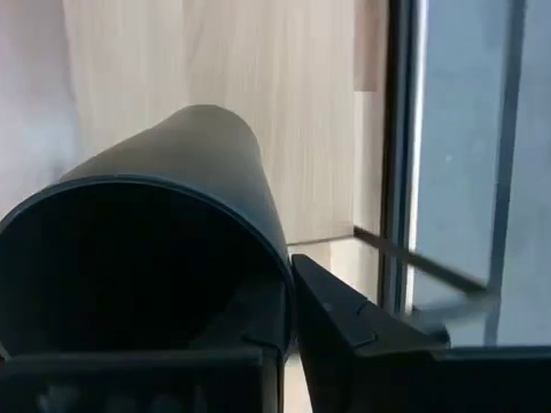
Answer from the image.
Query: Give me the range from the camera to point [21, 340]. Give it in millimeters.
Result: ~88 mm
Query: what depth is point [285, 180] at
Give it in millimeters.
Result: ~289 mm
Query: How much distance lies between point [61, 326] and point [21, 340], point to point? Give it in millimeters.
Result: ~18 mm
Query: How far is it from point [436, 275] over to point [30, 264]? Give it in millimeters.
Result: ~219 mm
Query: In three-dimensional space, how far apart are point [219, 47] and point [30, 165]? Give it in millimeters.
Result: ~162 mm
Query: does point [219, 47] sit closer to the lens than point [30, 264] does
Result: No
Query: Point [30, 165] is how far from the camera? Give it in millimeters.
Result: ~264 mm
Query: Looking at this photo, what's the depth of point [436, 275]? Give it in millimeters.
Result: ~237 mm
